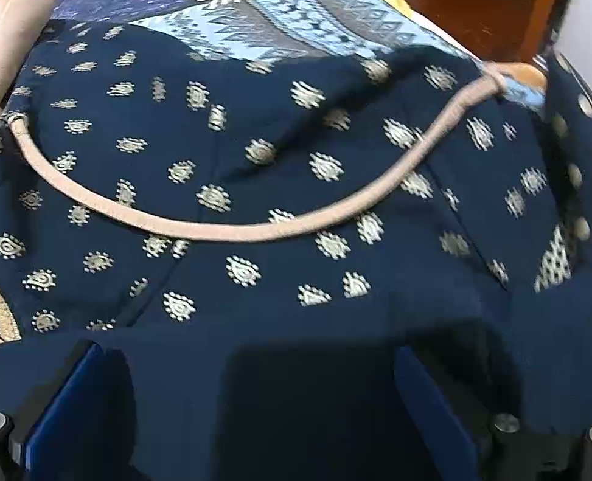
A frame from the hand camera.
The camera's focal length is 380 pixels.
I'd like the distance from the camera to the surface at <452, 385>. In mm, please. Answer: I'd say 83mm.
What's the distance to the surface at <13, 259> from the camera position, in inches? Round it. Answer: Its depth is about 4in.
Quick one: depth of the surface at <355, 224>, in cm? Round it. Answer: That's 14cm.
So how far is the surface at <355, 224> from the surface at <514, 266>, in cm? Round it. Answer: Just about 6cm.
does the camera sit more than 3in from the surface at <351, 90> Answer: Yes
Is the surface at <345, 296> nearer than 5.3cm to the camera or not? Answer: No
